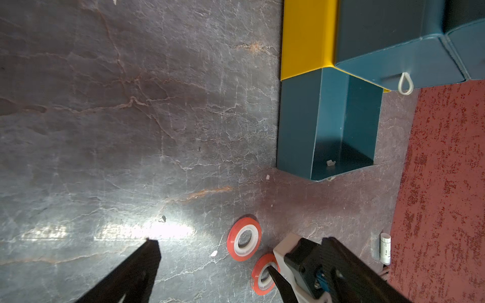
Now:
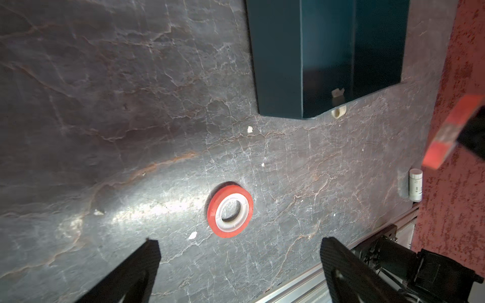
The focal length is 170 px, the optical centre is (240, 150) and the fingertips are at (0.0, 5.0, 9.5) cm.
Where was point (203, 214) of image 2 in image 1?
[225, 237]
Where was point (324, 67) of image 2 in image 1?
[321, 142]
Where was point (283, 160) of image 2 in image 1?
[286, 205]
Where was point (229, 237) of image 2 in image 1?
[239, 261]
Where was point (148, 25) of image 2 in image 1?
[224, 103]
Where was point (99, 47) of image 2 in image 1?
[196, 111]
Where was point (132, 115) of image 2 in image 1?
[201, 155]
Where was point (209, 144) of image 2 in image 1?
[240, 182]
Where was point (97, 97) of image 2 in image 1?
[185, 140]
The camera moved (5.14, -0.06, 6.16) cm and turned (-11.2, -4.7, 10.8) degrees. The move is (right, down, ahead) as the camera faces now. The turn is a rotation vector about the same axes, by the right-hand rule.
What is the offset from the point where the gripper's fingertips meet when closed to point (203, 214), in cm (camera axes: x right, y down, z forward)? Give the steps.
In image 1: (225, 237)
Lens distortion: small
Corrected for the turn = (225, 237) rotated by (11.2, 4.7, -10.8) degrees = (252, 198)
Parallax in x = 252 - 203 = 49 px
Pixels from centre = 252 - 240 = 12 px
Depth = (focal length * move right - pixels from centre * move ahead) / parallax = (170 * 5.14 - 12 * 6.16) / 49 = (873.8 - 73.92) / 49 = 799.88 / 49 = 16.3 cm
Right of the camera ~ -3.6 cm
Down from the camera ~ 5.8 cm
From the fingertips = (right, down, depth) - fingertips = (-3.6, 5.8, 16.3) - (0.0, 5.0, 9.5) = (-3.6, 0.8, 6.8) cm
Is that point where the fingertips would close? no
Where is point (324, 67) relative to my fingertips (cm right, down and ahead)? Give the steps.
In image 1: (321, 142)
Lens distortion: small, but non-square pixels can throw off triangulation
Estimated depth ~ 22.2 cm
Right of the camera ~ 10.9 cm
Down from the camera ~ -10.2 cm
From the fingertips = (right, down, depth) - fingertips = (10.9, -10.2, 22.2) - (0.0, 5.0, 9.5) = (10.9, -15.2, 12.7) cm
Is that point where the fingertips would close? no
